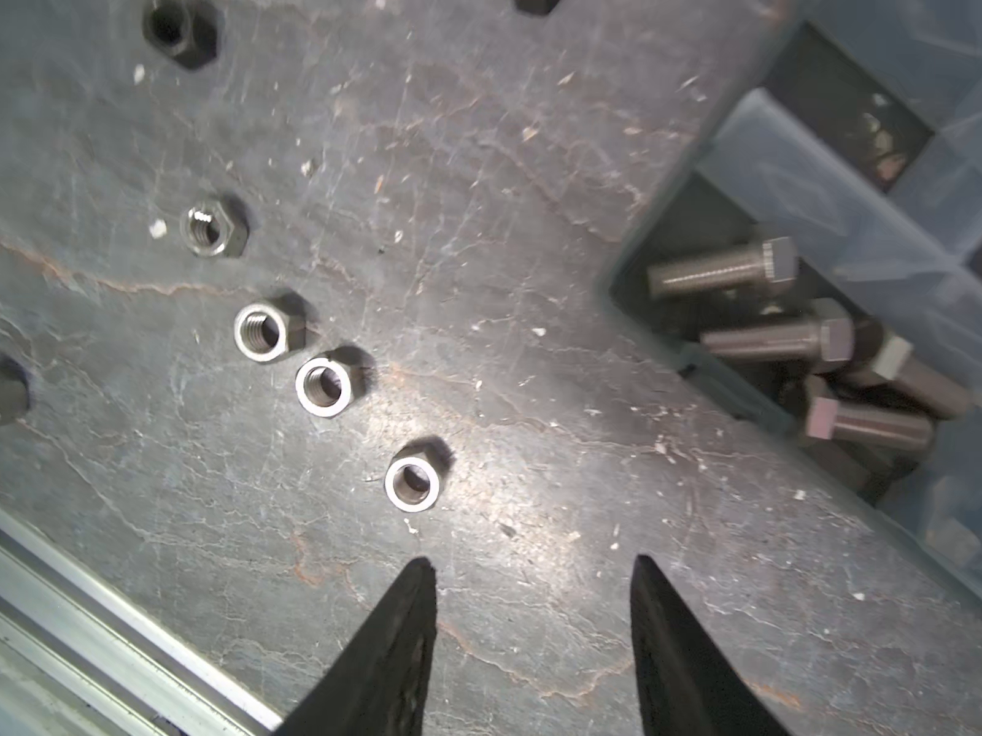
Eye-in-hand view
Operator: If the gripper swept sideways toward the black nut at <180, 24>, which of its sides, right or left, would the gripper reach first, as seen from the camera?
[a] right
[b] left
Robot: [a] right
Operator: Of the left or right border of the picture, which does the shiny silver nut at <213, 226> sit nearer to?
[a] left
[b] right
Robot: [a] left
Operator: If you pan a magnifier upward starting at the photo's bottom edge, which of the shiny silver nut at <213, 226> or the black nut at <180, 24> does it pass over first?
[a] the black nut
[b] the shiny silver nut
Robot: [b] the shiny silver nut
